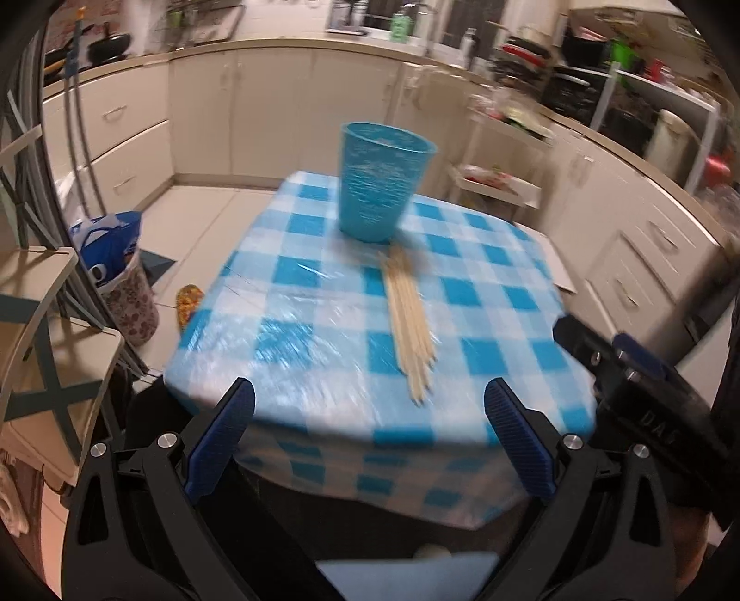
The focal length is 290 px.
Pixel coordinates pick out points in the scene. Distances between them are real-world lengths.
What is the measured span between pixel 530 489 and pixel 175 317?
0.991m

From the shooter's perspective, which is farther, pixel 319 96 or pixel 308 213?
pixel 319 96

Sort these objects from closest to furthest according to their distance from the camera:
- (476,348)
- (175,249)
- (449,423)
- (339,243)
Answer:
1. (449,423)
2. (476,348)
3. (339,243)
4. (175,249)

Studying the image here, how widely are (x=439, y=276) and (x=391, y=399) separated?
0.228 m

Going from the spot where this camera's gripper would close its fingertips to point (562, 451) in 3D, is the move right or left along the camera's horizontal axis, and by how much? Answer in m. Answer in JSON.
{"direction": "right", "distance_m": 0.061}

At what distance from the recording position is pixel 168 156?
1156 mm

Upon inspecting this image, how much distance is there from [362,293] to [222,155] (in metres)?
1.399

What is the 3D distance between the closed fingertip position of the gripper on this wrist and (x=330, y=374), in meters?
0.164

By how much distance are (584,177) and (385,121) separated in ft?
3.044

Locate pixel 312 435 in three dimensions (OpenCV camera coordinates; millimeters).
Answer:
(-53, 127, 243)

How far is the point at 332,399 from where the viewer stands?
26.5cm

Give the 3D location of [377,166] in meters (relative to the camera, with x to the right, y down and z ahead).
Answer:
(0.012, -0.180, 0.353)

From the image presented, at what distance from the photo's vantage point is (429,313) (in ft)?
1.235

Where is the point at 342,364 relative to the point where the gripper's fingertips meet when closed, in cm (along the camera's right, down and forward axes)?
(-2.7, 3.3, 16.6)

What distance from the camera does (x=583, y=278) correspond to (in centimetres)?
87.4

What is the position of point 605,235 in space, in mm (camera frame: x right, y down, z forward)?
(877, -244, 760)

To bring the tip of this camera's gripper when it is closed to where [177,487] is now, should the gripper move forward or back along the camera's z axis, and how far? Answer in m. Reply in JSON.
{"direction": "back", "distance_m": 0.082}

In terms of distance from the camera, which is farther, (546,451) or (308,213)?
(308,213)

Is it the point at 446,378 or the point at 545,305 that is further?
the point at 545,305

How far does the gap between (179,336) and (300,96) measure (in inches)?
44.97

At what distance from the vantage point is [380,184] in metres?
0.376

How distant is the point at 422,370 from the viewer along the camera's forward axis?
0.309 metres

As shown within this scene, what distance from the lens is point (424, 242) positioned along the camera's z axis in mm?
496

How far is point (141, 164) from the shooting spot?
96.1 cm

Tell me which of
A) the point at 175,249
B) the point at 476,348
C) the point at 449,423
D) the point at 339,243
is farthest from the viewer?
the point at 175,249

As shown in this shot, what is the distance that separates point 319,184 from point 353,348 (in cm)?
40.1

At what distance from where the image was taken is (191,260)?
97.1 centimetres
